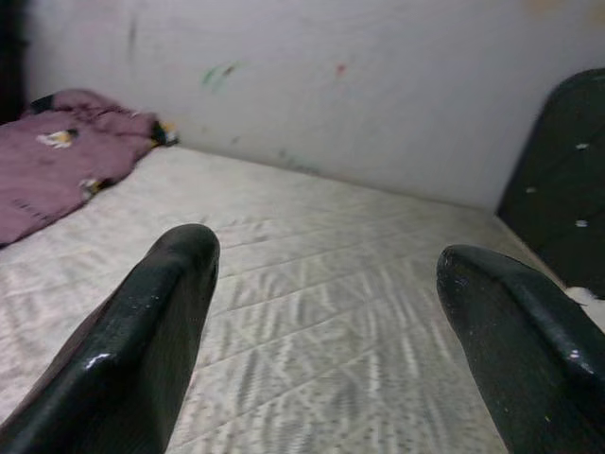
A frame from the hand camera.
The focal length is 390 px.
Between the point at column 112, row 213 and the point at column 266, row 365, which is nearer the lens? Format: JSON
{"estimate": "point at column 266, row 365"}

Where in the image can you see any blanket? Format: JSON
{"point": [57, 170]}

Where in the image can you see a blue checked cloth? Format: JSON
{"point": null}

